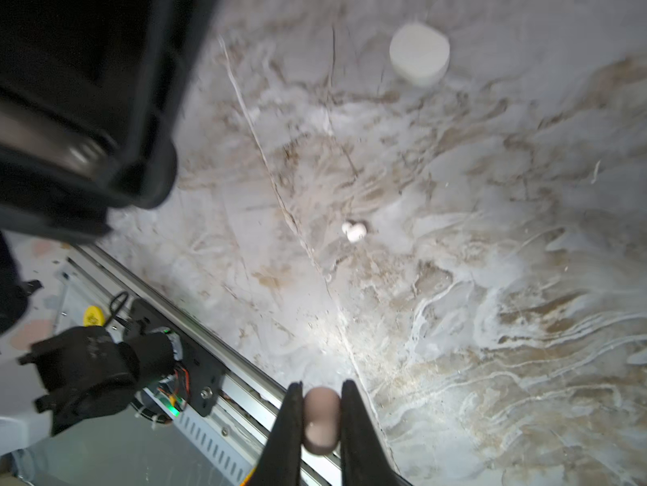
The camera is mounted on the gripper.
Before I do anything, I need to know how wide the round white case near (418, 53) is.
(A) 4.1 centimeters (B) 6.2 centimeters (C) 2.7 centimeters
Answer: B
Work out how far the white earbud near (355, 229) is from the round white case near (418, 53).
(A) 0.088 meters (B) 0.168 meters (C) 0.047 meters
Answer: B
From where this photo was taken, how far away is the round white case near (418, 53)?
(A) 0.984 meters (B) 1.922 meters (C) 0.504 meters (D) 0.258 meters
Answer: D
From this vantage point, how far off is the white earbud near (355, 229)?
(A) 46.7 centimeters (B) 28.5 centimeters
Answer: B
